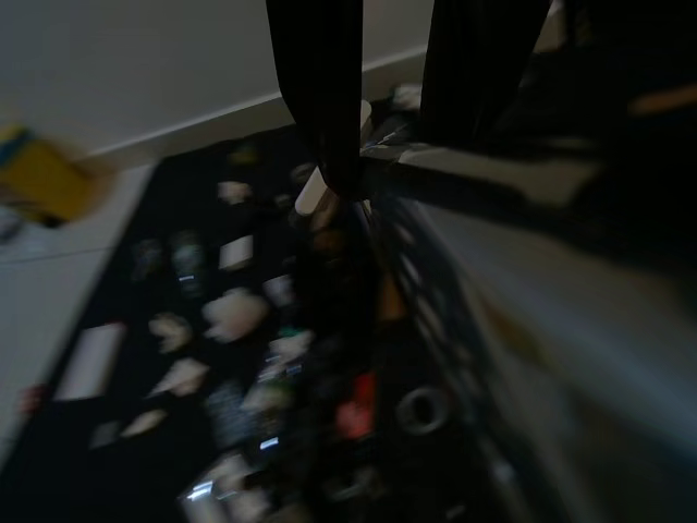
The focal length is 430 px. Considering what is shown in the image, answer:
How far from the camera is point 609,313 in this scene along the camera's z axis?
107 millimetres

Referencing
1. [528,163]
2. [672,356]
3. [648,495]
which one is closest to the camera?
[672,356]

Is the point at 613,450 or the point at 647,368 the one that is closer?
the point at 647,368

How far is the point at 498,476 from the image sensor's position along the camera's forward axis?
21.1 cm

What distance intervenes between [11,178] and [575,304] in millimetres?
1012

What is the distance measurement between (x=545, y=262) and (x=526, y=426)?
0.216ft

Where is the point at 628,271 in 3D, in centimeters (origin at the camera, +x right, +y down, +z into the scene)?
(6.7, 0.1, 10.2)

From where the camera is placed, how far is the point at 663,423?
101 mm

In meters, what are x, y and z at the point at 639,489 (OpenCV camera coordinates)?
(0.079, 0.061, 0.117)

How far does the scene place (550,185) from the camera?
131 millimetres

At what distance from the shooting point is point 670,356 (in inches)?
3.67

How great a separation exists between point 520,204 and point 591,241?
2.8 cm

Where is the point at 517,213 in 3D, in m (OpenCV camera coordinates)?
(0.055, -0.018, 0.141)

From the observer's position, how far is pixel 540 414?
14.3 centimetres

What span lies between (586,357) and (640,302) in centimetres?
2.5

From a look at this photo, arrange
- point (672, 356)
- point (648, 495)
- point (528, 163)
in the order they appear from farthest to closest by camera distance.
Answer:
point (528, 163), point (648, 495), point (672, 356)

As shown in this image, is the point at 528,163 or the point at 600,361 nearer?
the point at 600,361

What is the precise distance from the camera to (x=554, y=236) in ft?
0.412

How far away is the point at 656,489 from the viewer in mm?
111

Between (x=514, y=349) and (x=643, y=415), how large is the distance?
0.141 ft

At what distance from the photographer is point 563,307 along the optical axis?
0.122 m

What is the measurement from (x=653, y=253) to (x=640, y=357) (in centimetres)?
2.5

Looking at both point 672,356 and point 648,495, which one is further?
point 648,495
